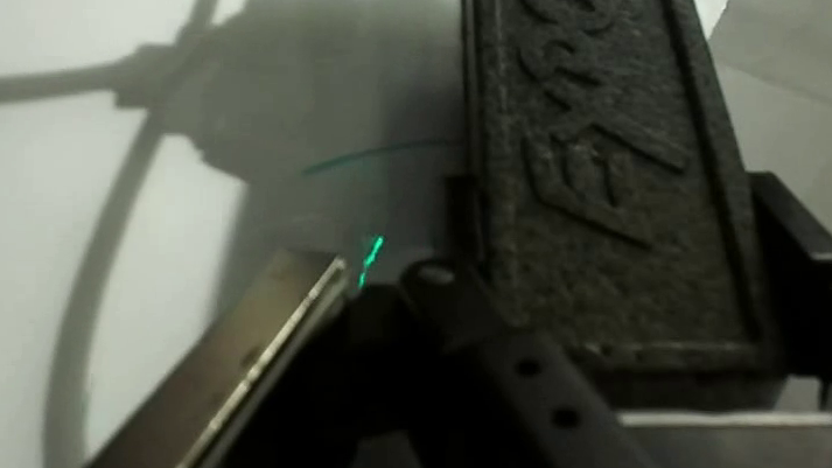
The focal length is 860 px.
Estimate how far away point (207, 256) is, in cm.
17.6
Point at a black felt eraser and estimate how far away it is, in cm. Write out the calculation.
Position in the image: (587, 105)
Edges: (475, 177), (731, 130)
Apparent size = sqrt((731 - 475)^2 + (177 - 130)^2) = 260 px
Physical size ≈ 4.9 cm
Depth = focal length * physical size / apparent size = 860 * 4.9 / 260 = 16.2 cm
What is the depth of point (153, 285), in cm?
16.9
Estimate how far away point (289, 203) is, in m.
0.190
